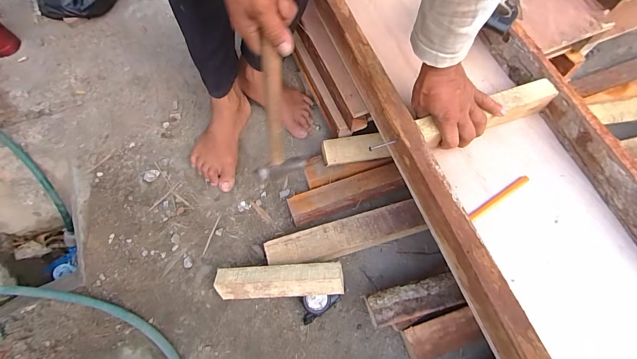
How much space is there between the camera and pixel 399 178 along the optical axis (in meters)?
0.69

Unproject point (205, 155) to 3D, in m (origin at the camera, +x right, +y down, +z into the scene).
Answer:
(-0.248, -0.052, 0.689)

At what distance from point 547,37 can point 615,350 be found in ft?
1.93

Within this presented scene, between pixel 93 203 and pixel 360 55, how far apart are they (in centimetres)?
63.7

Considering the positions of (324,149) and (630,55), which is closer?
(324,149)

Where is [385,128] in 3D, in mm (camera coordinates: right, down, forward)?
(114, -87, 534)

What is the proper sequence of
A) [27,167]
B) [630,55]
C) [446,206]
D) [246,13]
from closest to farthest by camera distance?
[246,13]
[446,206]
[27,167]
[630,55]

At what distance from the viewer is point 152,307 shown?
0.60m

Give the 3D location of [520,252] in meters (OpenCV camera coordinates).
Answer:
(0.318, 0.115, 0.494)

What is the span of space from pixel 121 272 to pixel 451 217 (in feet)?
2.03

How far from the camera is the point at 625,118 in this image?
2.379 ft

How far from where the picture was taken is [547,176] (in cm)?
52.0

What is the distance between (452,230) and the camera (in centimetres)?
43.9

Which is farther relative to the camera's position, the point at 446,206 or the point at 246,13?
the point at 446,206

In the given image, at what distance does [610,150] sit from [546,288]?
230 mm

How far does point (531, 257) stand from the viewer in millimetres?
491

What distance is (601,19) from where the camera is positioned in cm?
67.1

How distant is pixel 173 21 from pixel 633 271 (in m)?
1.14

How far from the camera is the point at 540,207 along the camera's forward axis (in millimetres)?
503

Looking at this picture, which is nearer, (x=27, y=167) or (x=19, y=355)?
(x=19, y=355)

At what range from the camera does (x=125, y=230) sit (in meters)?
0.66

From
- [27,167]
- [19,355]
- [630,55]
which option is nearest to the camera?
[19,355]

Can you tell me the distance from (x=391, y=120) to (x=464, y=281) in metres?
0.26
